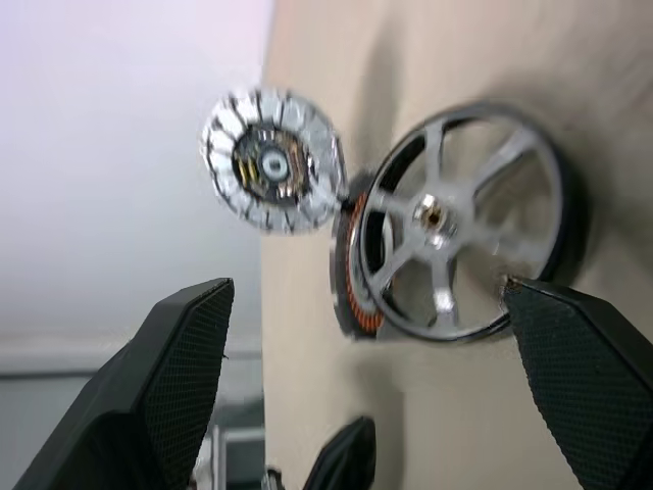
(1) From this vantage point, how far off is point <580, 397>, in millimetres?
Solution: Its depth is about 72 millimetres.
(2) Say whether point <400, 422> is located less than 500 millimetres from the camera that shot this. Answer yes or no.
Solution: yes
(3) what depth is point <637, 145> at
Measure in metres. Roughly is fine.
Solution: Point <637, 145> sits about 0.11 metres away.
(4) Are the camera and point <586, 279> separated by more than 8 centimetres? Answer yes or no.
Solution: yes
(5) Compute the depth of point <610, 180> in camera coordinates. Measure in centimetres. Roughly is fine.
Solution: I'd say 11 centimetres.
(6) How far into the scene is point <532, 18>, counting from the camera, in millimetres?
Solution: 140 millimetres from the camera.
